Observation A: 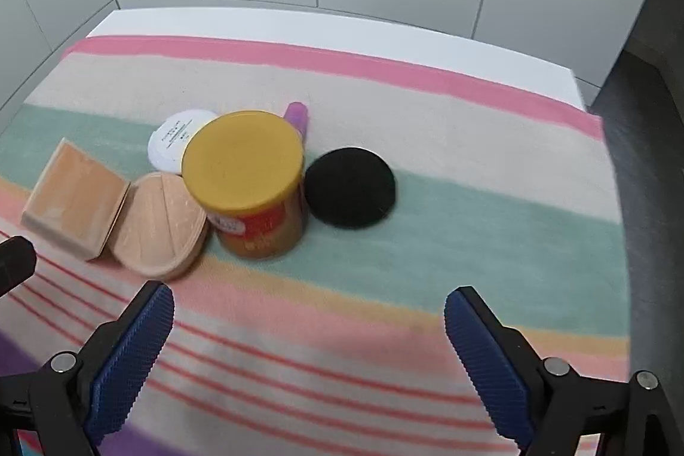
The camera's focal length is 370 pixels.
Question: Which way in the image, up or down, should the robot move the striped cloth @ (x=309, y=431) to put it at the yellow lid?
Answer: Up

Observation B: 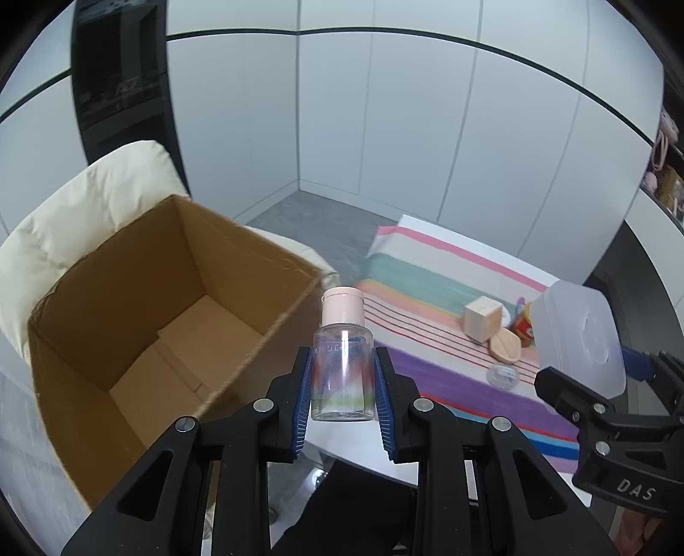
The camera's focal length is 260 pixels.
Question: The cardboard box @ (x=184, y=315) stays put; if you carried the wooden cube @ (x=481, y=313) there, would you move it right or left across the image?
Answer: Left

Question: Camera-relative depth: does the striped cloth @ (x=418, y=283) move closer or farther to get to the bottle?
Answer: Closer

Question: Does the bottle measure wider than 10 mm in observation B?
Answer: Yes

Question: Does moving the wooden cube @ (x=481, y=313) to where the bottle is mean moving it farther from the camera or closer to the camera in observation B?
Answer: Closer

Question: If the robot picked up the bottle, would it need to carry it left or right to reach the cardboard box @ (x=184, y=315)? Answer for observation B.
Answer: Left

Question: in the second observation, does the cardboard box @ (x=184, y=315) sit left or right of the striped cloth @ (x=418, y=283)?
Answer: Left

